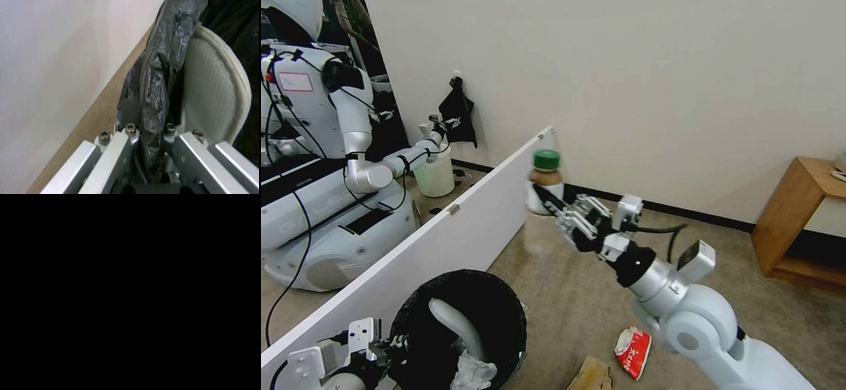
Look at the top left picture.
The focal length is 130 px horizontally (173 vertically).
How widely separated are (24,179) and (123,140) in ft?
1.396

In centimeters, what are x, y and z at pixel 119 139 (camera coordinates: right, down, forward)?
(-0.7, 2.2, 9.0)

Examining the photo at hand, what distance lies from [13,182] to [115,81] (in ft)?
1.356

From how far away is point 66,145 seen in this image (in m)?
0.462

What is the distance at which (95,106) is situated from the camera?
54.0cm

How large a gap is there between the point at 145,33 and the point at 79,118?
1.443 ft

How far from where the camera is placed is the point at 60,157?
1.459 feet

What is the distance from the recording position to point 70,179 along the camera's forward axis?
0.223 ft

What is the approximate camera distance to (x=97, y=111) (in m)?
0.536

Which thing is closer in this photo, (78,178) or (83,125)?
(78,178)

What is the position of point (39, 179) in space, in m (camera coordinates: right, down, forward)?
(-0.281, 0.196, 0.414)

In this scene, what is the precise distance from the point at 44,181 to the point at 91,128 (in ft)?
0.627

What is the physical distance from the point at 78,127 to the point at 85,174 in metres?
0.449

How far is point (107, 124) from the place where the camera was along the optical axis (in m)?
0.524

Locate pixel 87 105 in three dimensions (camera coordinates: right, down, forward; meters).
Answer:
(-0.157, 0.024, 0.494)

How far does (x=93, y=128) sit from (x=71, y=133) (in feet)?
0.268

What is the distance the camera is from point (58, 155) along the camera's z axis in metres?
0.445

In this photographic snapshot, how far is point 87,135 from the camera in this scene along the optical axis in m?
0.491

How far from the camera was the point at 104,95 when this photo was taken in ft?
1.870
